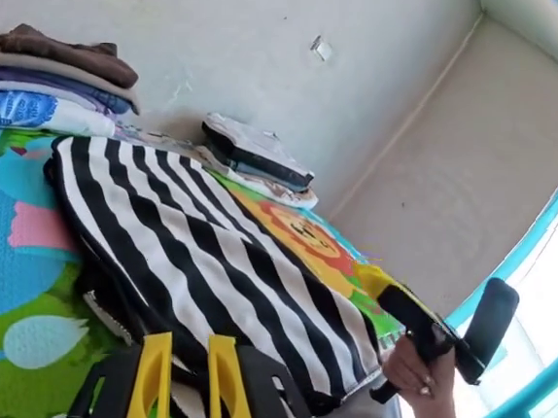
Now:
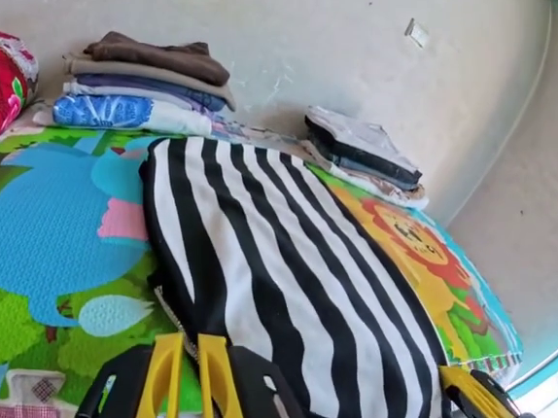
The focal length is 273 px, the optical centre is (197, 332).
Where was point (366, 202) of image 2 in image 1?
[263, 204]
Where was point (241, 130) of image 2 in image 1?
[138, 134]
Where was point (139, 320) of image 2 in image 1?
[76, 342]
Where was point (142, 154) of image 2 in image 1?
[45, 153]
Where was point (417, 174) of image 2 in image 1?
[308, 177]
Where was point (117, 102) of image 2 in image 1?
[19, 99]
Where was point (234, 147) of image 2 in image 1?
[136, 149]
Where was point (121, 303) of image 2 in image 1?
[51, 325]
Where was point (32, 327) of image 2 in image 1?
out of view
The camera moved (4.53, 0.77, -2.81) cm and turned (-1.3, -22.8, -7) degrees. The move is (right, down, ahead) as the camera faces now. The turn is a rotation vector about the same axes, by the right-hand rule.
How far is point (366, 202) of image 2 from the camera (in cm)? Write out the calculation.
Match in image 1: (263, 204)
Lens distortion: too large to triangulate
Depth ≈ 65.6 cm
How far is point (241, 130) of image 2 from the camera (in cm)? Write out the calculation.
Match in image 1: (138, 134)
Lens distortion: too large to triangulate
Depth ≈ 85.0 cm
